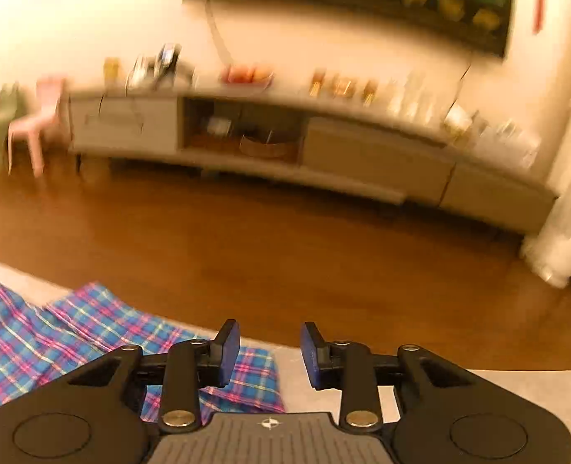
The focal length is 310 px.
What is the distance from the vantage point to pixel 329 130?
1.162 metres

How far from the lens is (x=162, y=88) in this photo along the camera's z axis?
3.598 feet

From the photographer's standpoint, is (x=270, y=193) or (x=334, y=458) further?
(x=270, y=193)

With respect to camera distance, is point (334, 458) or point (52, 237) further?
point (52, 237)

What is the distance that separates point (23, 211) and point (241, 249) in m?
1.082

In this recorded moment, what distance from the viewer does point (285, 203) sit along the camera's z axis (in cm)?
119.3

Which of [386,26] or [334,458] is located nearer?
[334,458]

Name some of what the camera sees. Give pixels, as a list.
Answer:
- wooden floor [273, 259]
- plaid sleeve [249, 375]

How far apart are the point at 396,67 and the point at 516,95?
0.686 meters

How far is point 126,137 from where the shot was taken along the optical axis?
4.102 feet

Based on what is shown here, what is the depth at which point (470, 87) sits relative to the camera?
1.208 meters

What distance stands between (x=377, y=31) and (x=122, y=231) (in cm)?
133.3

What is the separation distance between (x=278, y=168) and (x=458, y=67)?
1.012 metres

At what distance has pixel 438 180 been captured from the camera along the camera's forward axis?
1204 mm

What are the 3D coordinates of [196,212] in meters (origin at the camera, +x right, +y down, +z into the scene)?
(-0.322, -0.075, 1.104)

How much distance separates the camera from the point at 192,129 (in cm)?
126.6

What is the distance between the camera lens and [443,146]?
1131 mm

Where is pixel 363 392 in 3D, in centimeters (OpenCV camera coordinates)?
(1.9, 3.8, 6.6)
